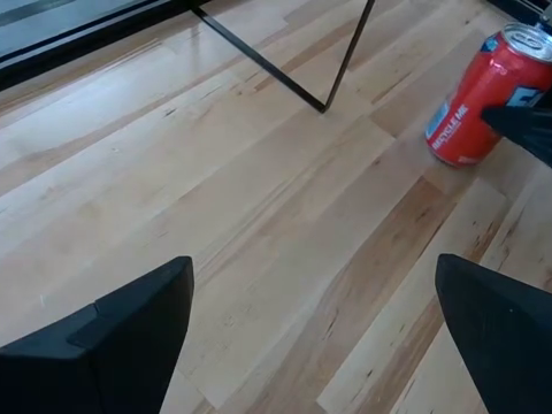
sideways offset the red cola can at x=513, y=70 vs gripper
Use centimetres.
It's 17.6 cm to the right.
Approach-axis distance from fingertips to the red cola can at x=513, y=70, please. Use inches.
Approx. 8.7 in.
